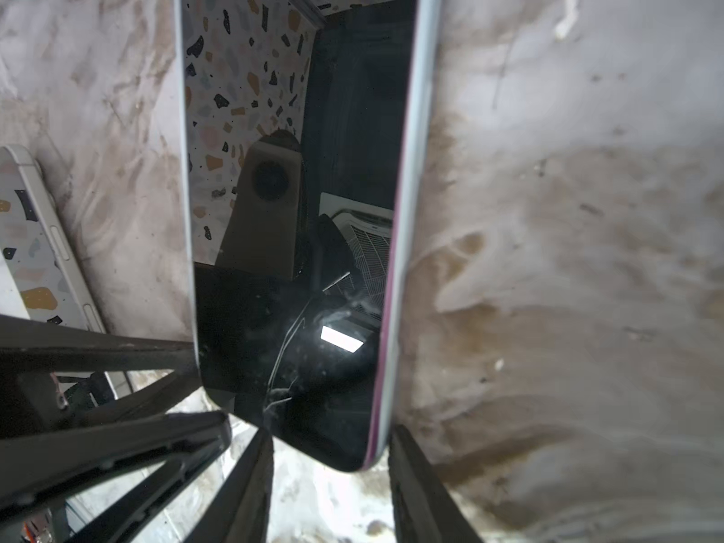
distance camera to the spot at (x=512, y=243) = 0.075 m.
est. distance the spot at (x=512, y=243) to the spot at (x=682, y=336) = 0.035 m.
depth at the spot at (x=628, y=459) = 0.076 m.
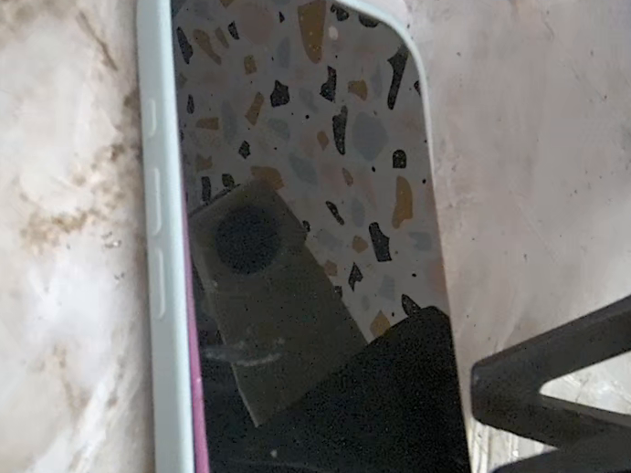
distance camera to the spot at (x=176, y=384) = 0.103 m.
est. distance the spot at (x=446, y=88) to the spot at (x=478, y=338) = 0.067 m.
depth at the spot at (x=214, y=183) = 0.119 m.
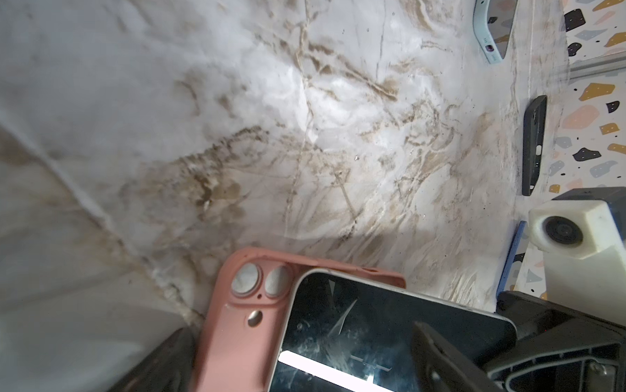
distance camera to the spot at (x=549, y=375) = 0.157 m.
est. distance the spot at (x=186, y=36) to the spot at (x=165, y=295) = 0.089 m.
depth at the spot at (x=94, y=100) = 0.069 m.
